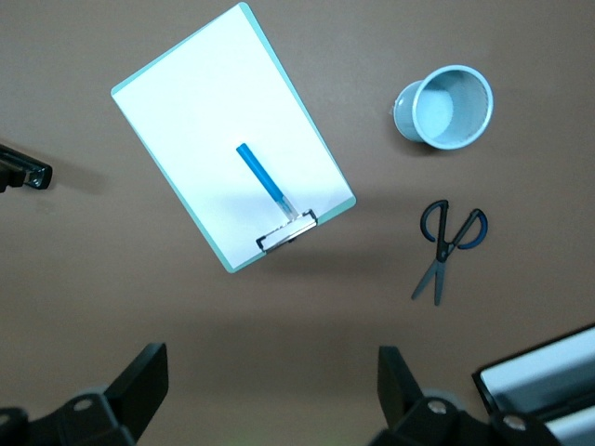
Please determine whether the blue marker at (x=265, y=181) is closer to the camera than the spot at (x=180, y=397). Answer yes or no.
Yes.
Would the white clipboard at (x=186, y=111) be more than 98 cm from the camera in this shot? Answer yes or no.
No.
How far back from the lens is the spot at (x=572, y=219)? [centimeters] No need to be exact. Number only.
52
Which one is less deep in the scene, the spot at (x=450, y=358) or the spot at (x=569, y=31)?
spot at (x=569, y=31)
